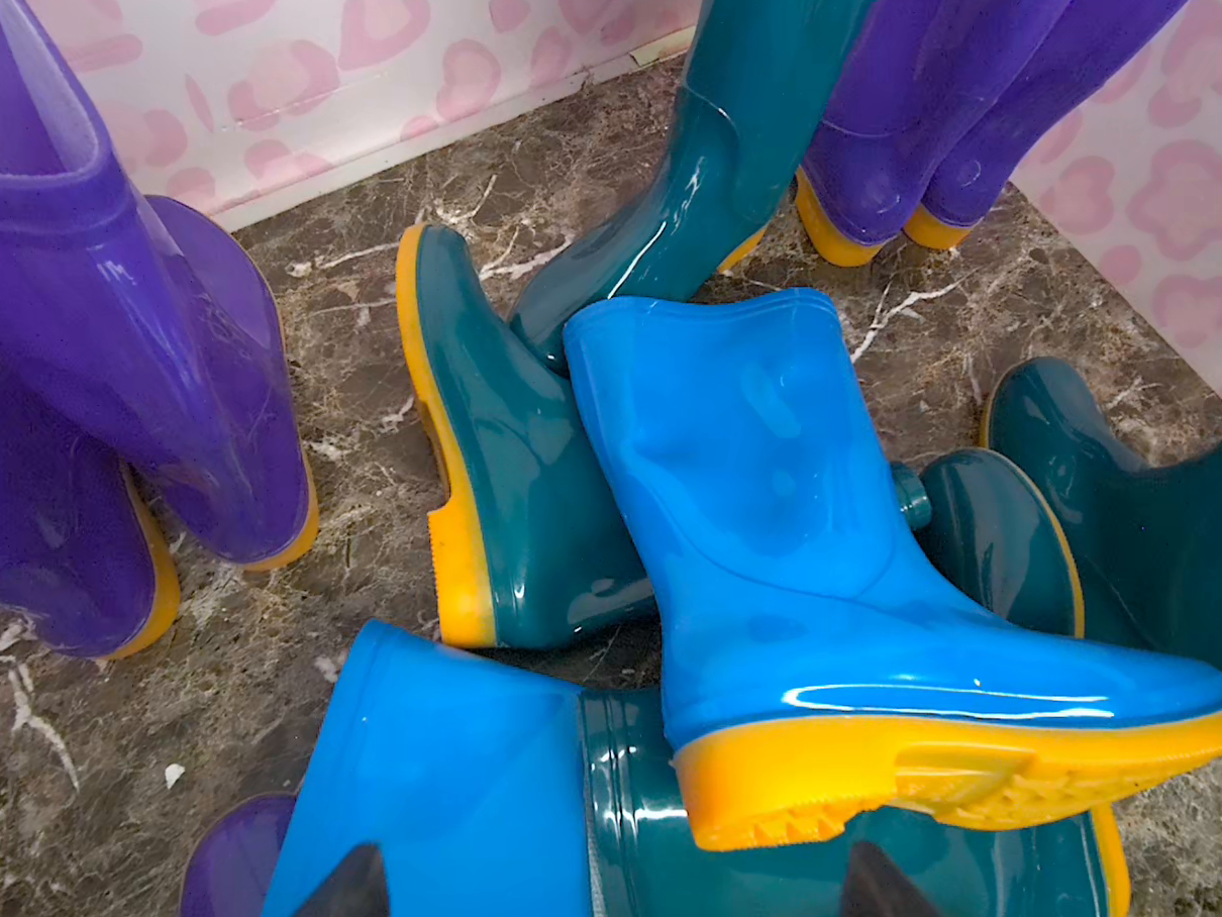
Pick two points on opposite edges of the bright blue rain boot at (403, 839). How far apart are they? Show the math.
Physical size: about 12.7 cm
Edges: (296, 805), (590, 899)
Size in the image = sqrt((590 - 296)^2 + (899 - 805)^2) = 309 px
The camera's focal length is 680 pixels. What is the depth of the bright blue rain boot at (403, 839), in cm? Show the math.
Depth = focal length * physical size / size in the image = 680 * 12.7 / 309 = 27.9 cm
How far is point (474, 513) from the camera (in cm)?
35.0
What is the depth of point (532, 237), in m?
0.499
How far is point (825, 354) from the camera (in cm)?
36.6
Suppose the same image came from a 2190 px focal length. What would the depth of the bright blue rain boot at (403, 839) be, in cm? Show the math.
Depth = focal length * physical size / size in the image = 2190 * 12.7 / 309 = 90.0 cm
